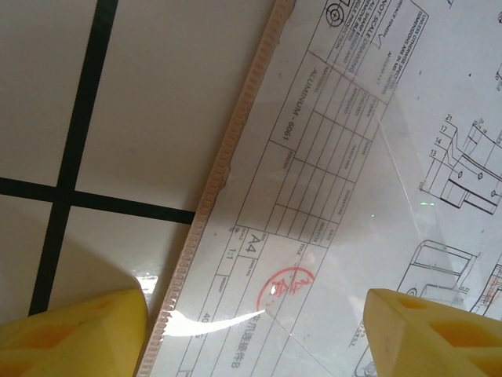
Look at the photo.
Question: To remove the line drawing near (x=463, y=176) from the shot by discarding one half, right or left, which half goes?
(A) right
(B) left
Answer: (A) right

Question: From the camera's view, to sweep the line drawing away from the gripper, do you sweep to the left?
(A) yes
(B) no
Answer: (B) no

